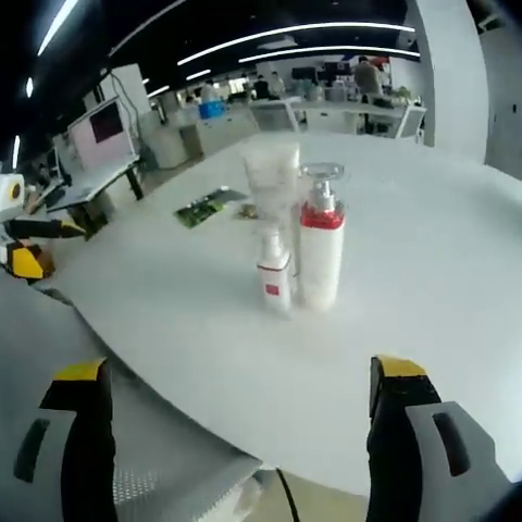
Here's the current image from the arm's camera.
1. Any idea how wide the white bottle at pixel (275, 260) is? (Unit: millimeters) Reply in plain English.
31 millimeters
